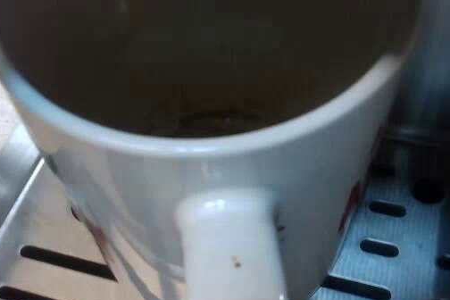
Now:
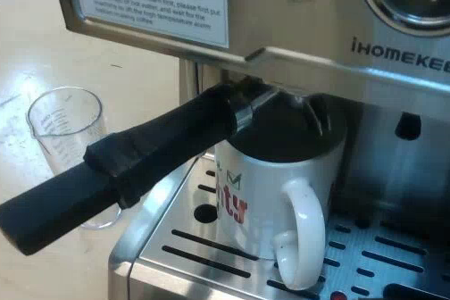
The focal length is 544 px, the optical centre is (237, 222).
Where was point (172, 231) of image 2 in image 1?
[23, 251]
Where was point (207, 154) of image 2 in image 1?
hidden
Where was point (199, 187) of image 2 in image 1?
hidden
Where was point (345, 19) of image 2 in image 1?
out of view
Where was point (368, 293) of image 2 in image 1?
out of view
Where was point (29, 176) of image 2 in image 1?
out of view
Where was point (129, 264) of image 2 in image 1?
out of view
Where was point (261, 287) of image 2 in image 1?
out of view
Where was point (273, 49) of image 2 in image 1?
out of view
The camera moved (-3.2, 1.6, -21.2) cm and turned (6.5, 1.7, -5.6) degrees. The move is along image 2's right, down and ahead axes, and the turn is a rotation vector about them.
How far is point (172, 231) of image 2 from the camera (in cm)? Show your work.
Same point in image 1: (23, 251)
Lens distortion: small
Without the rotation = (23, 251) rotated by (-6.5, -1.7, 5.6) degrees = (-3, 292)
Parallax in x = -3 - 172 = -175 px
Pixels from centre = -3 - 237 = -240 px
Depth = (focal length · move right - pixels from centre · move ahead) / parallax = (544 · (-3.2) - (-240) · (-21.2)) / (-175) = (-1740.8 - 5088) / (-175) = -6828.8 / (-175) = 39.0 cm
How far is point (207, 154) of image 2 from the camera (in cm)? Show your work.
Same point in image 1: hidden, so can't triangulate
Depth by eye ≈ 43.6 cm
